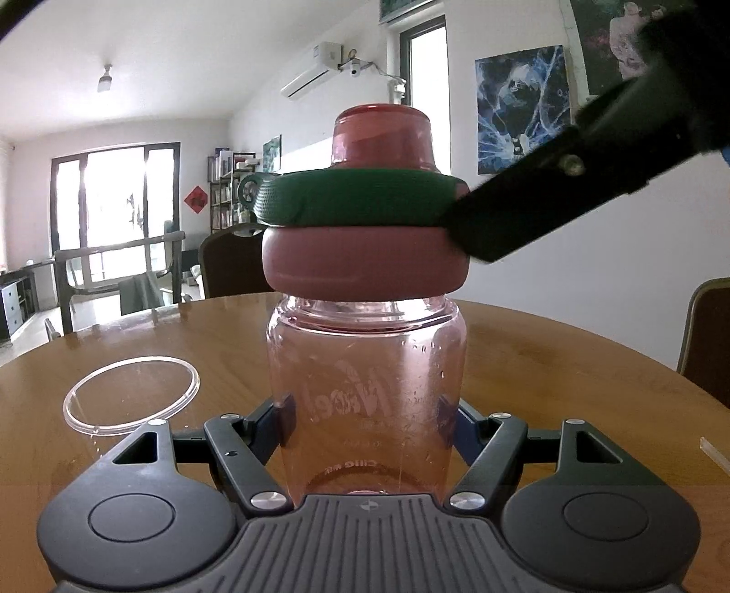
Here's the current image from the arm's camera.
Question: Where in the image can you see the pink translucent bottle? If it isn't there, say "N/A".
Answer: <368, 402>

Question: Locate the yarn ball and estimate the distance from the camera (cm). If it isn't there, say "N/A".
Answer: N/A

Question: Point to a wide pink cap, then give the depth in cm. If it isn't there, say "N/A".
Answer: <366, 260>, 8.4 cm

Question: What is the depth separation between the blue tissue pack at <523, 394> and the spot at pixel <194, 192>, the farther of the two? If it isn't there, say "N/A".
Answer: N/A

